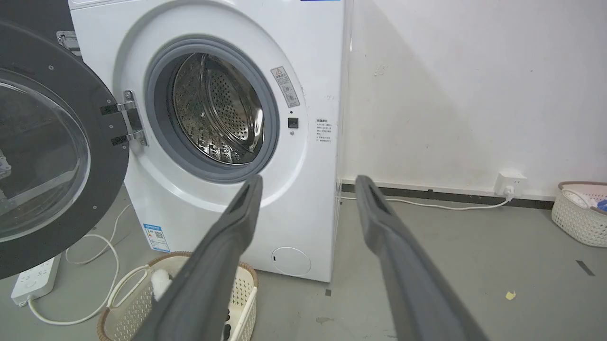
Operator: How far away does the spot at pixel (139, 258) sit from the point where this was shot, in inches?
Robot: 30.5 inches, roughly.
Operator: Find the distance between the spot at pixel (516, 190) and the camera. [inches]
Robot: Somewhere near 35.7 inches.
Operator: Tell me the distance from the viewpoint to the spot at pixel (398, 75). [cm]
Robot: Roughly 86.0 centimeters.
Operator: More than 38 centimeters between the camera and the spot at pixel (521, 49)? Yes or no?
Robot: Yes
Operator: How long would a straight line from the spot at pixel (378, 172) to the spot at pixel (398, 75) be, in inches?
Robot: Somewhere around 16.1 inches.
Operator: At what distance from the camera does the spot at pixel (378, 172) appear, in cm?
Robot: Somewhere near 103.9 centimeters.
